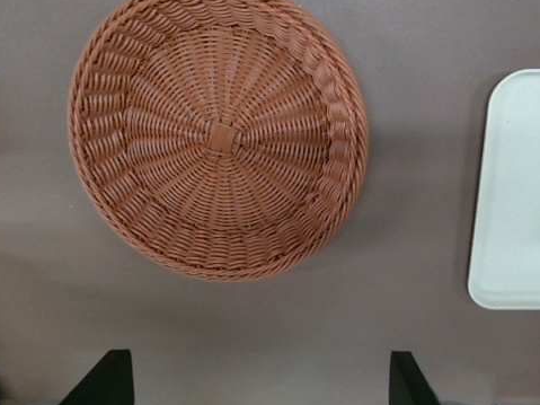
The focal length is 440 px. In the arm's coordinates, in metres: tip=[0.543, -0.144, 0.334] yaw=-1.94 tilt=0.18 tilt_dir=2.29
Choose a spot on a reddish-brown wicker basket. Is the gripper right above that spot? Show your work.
Reddish-brown wicker basket: at (221, 126)
Where the gripper would land: (308, 171)
Offset right in the image: about -0.091 m
Offset up in the image: about 0.046 m
Image right, in the arm's axes = (cos(yaw), sin(yaw)) = (cos(-1.94), sin(-1.94)) = (-0.361, -0.933)
Image up, in the arm's axes = (-sin(yaw), cos(yaw)) = (0.933, -0.361)
Move = offset right * image right + offset up * image up = -0.091 * (-0.361, -0.933) + 0.046 * (0.933, -0.361) = (0.076, 0.068) m
Target = tip + move = (0.543, -0.144) + (0.076, 0.068) = (0.619, -0.076) m
Distance to move = sqrt(0.076^2 + 0.068^2) = 0.102 m
Lined up (within 0.02 m)? 0.102 >= 0.02, so no
